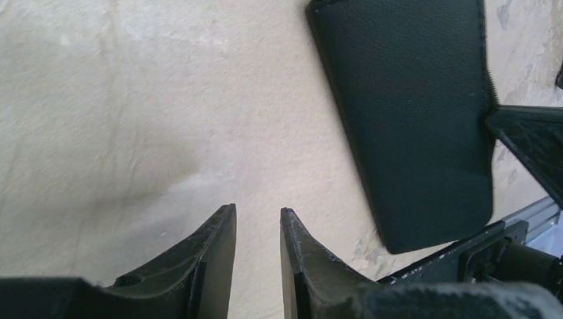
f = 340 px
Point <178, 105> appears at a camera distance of 158mm.
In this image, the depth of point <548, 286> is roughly 393mm.
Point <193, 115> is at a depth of 163mm.
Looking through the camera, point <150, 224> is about 163mm away.
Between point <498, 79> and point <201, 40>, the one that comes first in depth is point <201, 40>.
